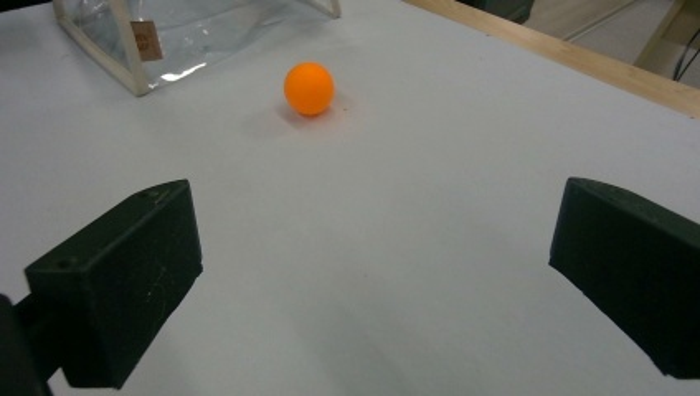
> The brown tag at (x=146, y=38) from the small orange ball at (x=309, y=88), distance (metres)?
approximately 0.148 metres
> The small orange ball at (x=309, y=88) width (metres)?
approximately 0.040 metres
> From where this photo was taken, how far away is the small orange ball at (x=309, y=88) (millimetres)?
approximately 272 millimetres
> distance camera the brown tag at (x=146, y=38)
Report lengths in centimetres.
approximately 29.4 centimetres
